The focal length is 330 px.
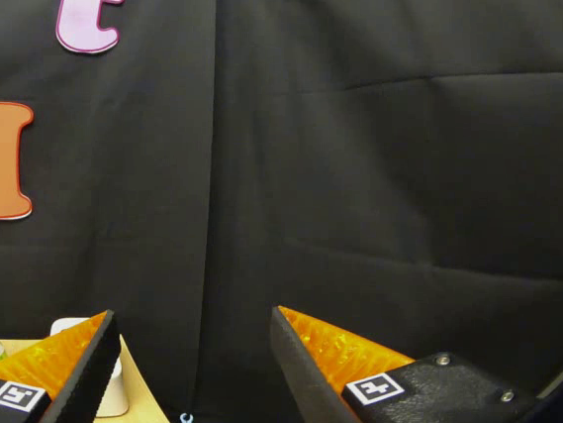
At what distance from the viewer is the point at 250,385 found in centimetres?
87.6

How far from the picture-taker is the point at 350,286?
659 mm

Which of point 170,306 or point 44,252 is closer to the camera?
point 44,252

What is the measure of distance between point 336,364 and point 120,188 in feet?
2.390

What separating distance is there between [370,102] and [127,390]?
0.844 m

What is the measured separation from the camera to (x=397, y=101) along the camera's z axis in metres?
0.550

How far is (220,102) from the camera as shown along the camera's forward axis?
838 mm

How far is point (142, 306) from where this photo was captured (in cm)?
80.8

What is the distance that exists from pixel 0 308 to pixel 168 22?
0.995m

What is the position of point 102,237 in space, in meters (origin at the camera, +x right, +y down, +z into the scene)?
(-0.441, 0.085, 0.695)

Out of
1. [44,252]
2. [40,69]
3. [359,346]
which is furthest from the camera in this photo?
[44,252]

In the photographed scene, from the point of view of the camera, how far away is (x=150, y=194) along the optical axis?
74.8cm

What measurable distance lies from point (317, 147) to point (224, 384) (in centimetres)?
93.6

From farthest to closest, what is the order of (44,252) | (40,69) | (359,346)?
(44,252) → (40,69) → (359,346)

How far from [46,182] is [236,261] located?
0.566 m

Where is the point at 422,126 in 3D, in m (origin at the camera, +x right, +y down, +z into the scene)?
(0.272, -0.162, 0.527)

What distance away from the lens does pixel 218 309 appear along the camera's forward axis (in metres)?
0.960

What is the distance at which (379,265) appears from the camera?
61.6 centimetres

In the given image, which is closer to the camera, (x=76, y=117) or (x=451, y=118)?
(x=451, y=118)

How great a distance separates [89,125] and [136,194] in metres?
0.230

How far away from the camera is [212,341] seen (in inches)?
39.03

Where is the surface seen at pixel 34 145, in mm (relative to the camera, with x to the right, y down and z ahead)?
(-541, -158, 524)
